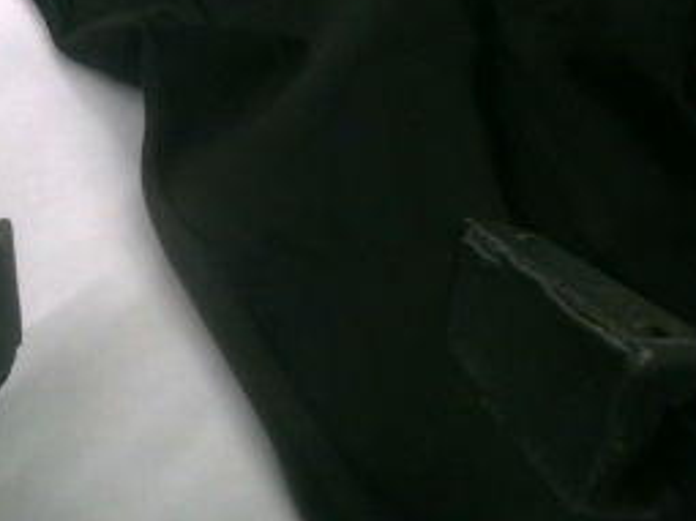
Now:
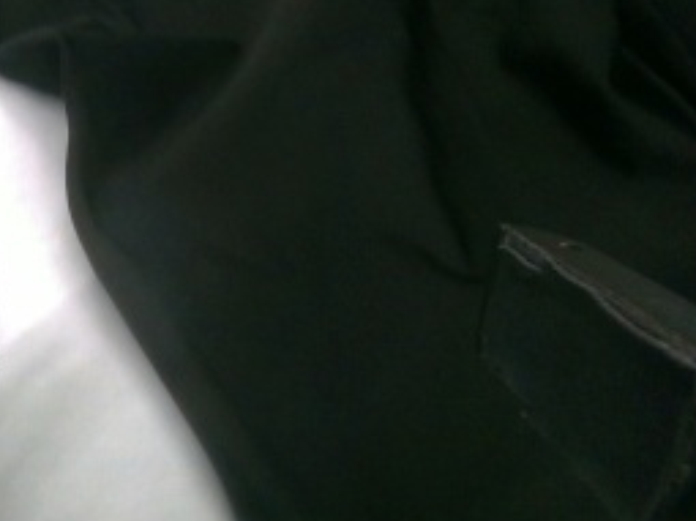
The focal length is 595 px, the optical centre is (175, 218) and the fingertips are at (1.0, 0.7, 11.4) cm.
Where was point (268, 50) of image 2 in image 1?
[335, 47]
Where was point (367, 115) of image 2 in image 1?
[432, 120]
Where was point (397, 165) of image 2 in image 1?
[461, 170]
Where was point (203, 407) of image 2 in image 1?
[263, 391]
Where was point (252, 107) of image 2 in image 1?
[319, 104]
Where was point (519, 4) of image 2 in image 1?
[593, 12]
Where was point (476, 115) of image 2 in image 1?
[540, 128]
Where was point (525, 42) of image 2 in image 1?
[596, 51]
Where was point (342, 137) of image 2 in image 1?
[407, 139]
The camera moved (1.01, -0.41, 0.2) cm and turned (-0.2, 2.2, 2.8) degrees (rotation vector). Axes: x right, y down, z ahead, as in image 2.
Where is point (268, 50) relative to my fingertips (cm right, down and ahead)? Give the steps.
Same point in image 1: (335, 47)
Lens distortion: small
With the camera's turn undone = (335, 47) rotated by (0.2, -2.2, -2.8) degrees = (302, 39)
Shift in x = 302 - 268 = 34 px
Pixels from centre = 302 - 175 = 127 px
Depth = (focal length * move right - pixels from centre * move ahead) / shift = (595 * 1.01 - 127 * 0.2) / 34 = (600.95 - 25.4) / 34 = 575.55 / 34 = 16.9 cm
Right of the camera = (x - centre x) * depth / focal length = (268 - 175) * 16.9 / 595 = 2.6 cm
Down from the camera = (y - centre y) * depth / focal length = (50 - 218) * 16.9 / 595 = -4.8 cm
From the fingertips = (right, down, depth) - fingertips = (2.6, -4.8, 16.9) - (1.0, 0.7, 11.4) = (1.6, -5.5, 5.5) cm
Would the fingertips close on that exact spot? no
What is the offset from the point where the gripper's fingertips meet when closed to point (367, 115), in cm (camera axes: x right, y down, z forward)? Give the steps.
Same point in image 1: (432, 120)
Lens distortion: small
With the camera's turn undone = (432, 120) rotated by (0.2, -2.2, -2.8) degrees = (400, 108)
Shift in x = 400 - 367 = 33 px
Pixels from centre = 400 - 175 = 225 px
Depth = (focal length * move right - pixels from centre * move ahead) / shift = (595 * 1.01 - 225 * 0.2) / 33 = (600.95 - 45) / 33 = 555.95 / 33 = 16.8 cm
Right of the camera = (x - centre x) * depth / focal length = (367 - 175) * 16.8 / 595 = 5.4 cm
Down from the camera = (y - centre y) * depth / focal length = (115 - 218) * 16.8 / 595 = -2.9 cm
From the fingertips = (right, down, depth) - fingertips = (5.4, -2.9, 16.8) - (1.0, 0.7, 11.4) = (4.4, -3.6, 5.4) cm
Would the fingertips close on that exact spot? no
